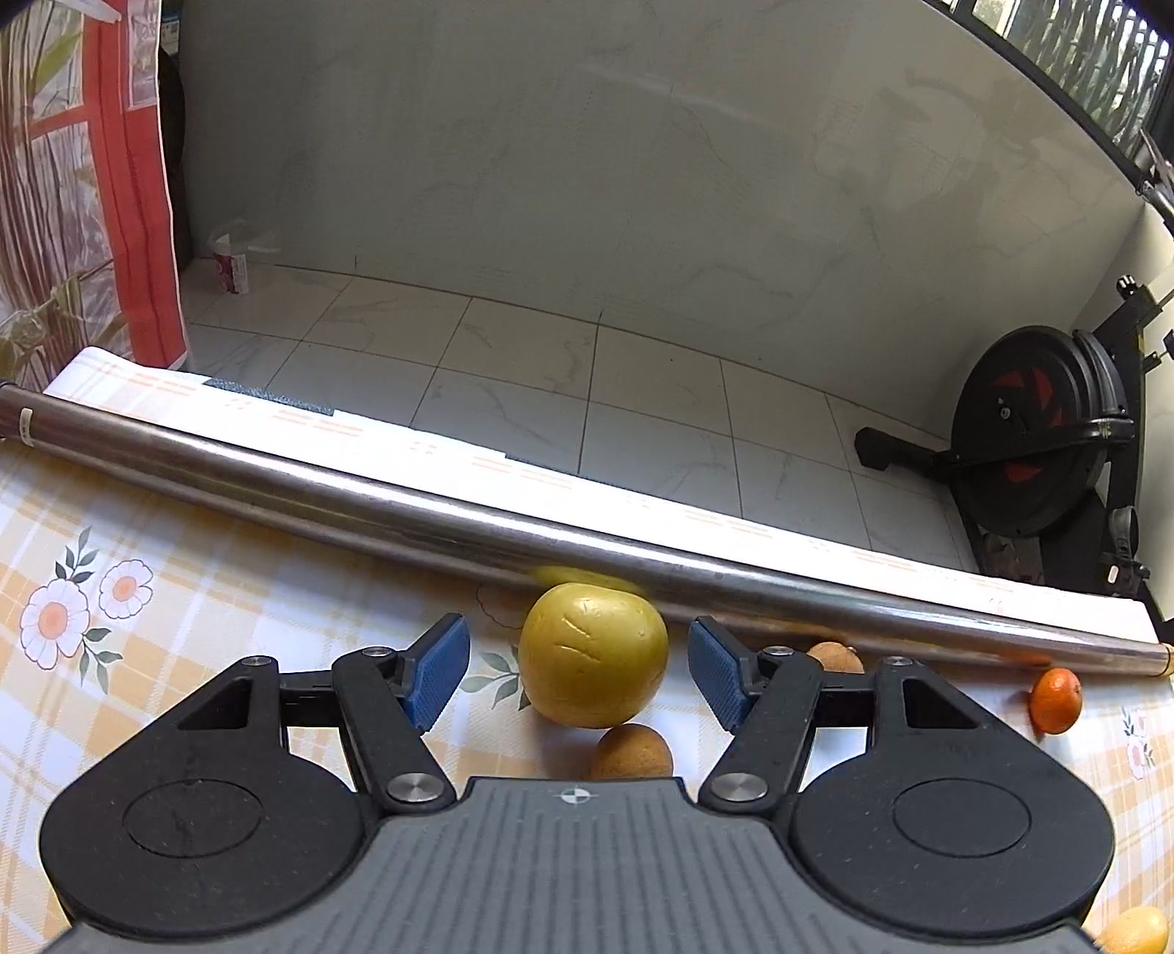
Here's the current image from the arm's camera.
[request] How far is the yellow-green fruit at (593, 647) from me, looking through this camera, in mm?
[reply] 148 millimeters.
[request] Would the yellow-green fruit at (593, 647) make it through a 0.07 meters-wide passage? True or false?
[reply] True.
